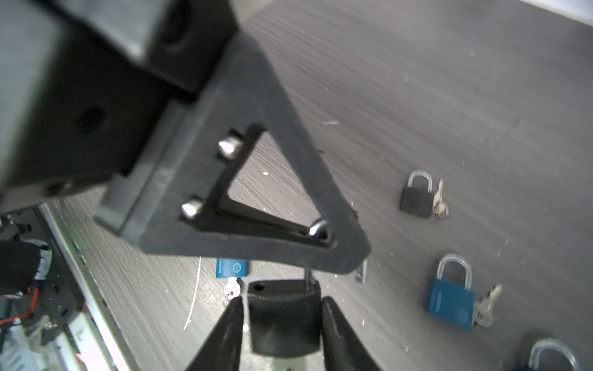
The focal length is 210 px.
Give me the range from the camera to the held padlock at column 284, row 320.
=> approximately 3.3 in
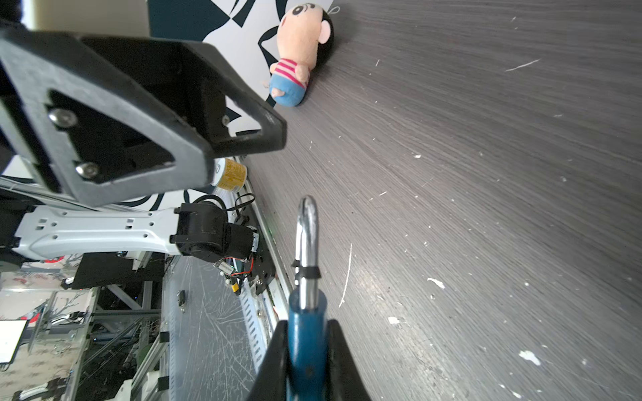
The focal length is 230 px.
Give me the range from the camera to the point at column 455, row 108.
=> approximately 9.9 in
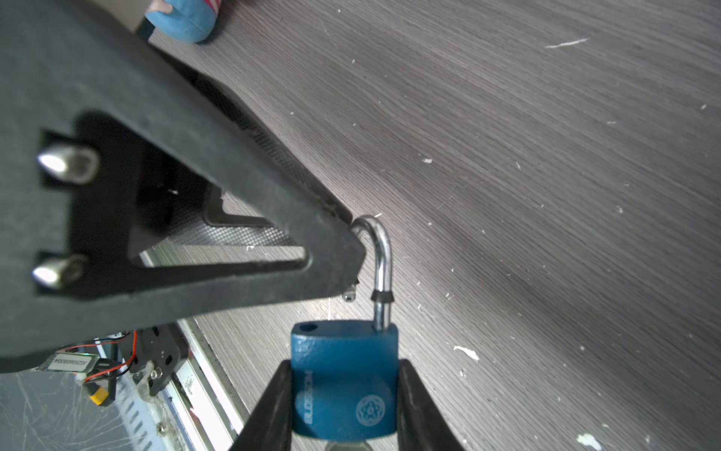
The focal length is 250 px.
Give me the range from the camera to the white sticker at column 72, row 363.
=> approximately 9.8 in
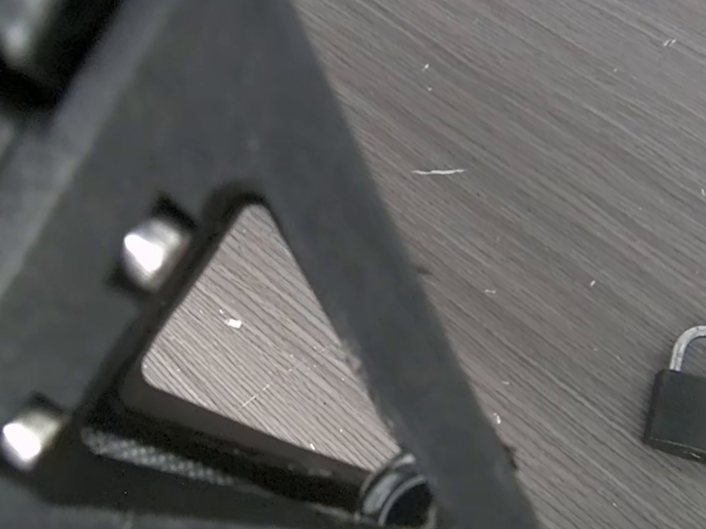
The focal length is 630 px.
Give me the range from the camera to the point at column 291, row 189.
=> approximately 2.6 in
